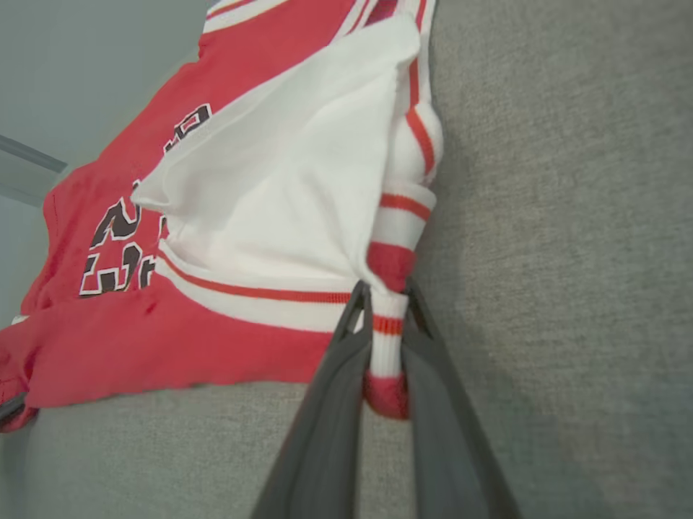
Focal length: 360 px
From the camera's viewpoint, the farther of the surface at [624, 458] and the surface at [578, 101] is the surface at [578, 101].
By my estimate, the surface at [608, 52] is 9.3 centimetres from the camera.
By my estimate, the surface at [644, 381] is 7.5 centimetres from the camera.
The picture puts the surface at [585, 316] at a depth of 8.4 centimetres.
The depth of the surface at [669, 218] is 7.7 centimetres.
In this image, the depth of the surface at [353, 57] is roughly 12.9 centimetres.
